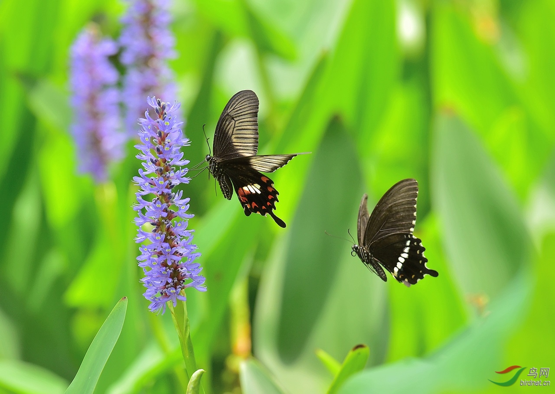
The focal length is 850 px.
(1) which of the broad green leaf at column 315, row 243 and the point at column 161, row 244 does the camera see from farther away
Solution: broad green leaf at column 315, row 243
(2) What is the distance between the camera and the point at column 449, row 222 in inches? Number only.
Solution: 23.0
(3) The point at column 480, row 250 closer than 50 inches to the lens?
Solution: Yes
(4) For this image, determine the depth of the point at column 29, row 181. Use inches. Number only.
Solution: 28.5
